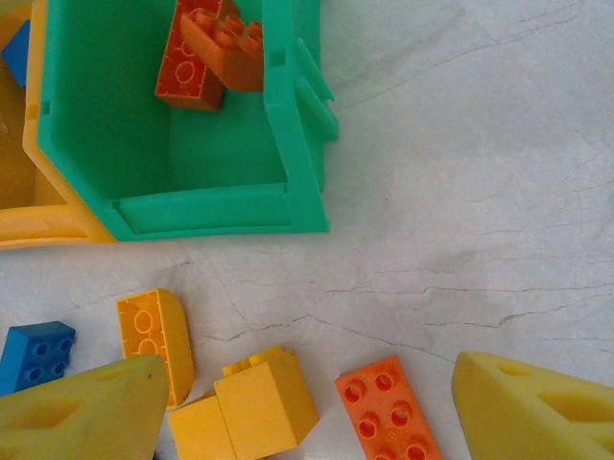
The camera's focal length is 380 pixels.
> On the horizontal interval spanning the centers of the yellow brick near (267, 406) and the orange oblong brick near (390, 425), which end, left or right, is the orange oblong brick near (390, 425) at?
Right.
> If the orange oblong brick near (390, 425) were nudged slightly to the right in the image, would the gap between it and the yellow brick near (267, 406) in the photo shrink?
No.
